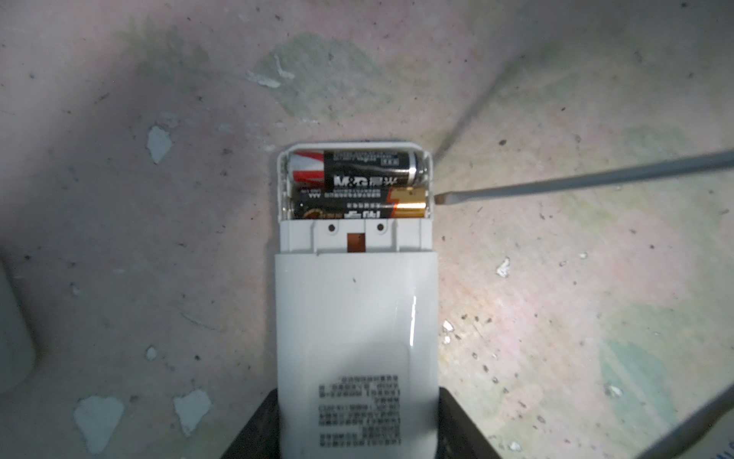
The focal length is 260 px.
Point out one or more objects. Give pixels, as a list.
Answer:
- white plastic remote control [356, 318]

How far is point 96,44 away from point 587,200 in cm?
19.1

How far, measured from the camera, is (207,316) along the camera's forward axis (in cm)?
9.6

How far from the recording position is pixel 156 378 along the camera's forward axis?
0.317ft

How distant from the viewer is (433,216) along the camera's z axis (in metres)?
0.094

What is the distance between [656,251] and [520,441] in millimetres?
86

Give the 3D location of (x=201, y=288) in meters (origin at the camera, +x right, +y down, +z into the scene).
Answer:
(-0.058, 0.013, 0.096)

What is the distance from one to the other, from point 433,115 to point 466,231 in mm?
43

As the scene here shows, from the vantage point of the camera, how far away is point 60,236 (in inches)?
3.75

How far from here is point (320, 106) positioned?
0.096 meters

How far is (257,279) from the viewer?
97mm

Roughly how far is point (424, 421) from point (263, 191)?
0.092 m

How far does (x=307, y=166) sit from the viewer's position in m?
0.085

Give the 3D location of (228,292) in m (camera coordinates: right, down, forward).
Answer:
(-0.048, 0.015, 0.096)

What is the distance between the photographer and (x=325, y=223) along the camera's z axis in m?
0.083
